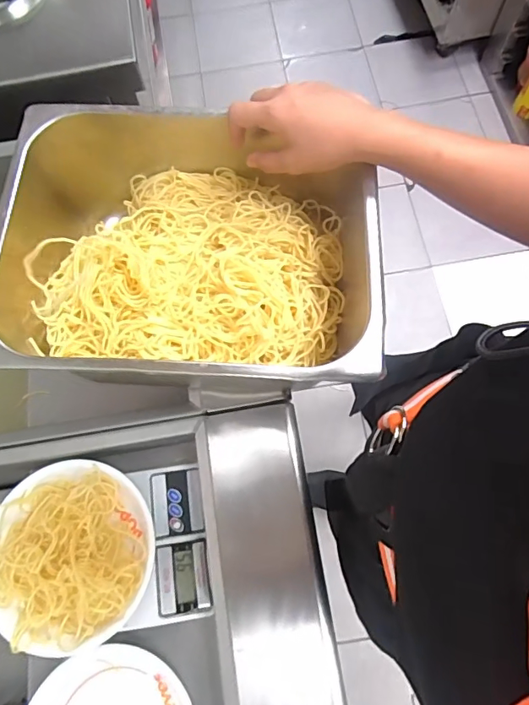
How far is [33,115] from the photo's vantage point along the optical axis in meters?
0.424

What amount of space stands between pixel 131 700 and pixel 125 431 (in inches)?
10.55

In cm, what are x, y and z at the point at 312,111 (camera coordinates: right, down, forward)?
(4.0, -20.1, 38.0)

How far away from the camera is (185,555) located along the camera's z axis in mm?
534

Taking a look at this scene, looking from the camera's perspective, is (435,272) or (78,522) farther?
(435,272)

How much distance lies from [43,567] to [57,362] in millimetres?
242

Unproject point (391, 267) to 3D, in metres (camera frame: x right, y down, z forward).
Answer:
(0.422, -0.286, 1.559)

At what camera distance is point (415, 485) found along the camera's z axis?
0.988 ft

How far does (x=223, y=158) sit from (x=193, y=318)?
0.187 m

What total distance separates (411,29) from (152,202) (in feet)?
5.245

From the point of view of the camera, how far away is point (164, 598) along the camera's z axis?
521mm

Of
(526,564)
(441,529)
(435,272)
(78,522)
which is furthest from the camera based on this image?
(435,272)

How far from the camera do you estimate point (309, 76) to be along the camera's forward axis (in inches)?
62.97

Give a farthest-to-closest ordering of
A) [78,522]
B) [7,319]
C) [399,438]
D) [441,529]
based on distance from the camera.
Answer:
[78,522] → [7,319] → [399,438] → [441,529]

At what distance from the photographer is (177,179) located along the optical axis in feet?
1.621

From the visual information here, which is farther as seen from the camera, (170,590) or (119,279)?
(170,590)

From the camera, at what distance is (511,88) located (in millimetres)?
1479

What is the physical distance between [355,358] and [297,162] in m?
0.180

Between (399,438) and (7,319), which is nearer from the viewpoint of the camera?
(399,438)

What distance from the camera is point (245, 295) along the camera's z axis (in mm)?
420

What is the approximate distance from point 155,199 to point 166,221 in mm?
30

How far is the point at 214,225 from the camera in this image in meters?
0.476

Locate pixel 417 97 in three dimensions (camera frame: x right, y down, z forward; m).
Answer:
(0.523, -0.872, 1.558)
